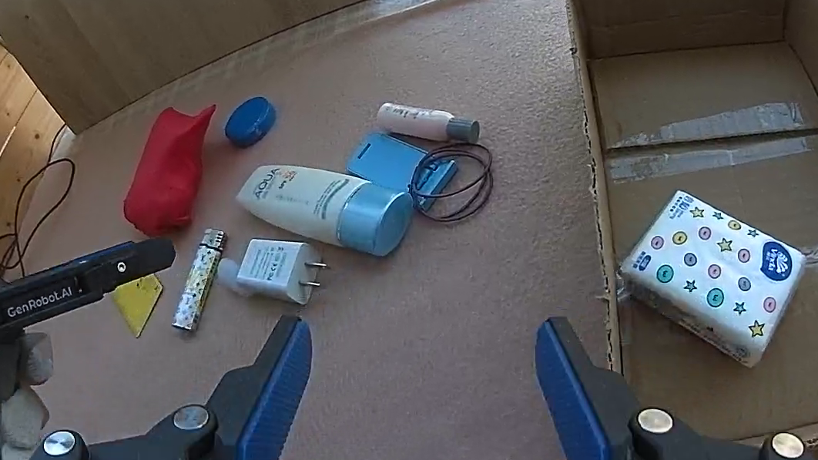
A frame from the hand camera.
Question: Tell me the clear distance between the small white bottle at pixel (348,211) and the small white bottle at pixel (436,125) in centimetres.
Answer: 4.6

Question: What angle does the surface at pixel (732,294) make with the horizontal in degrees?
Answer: 5

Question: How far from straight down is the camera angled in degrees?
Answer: 36

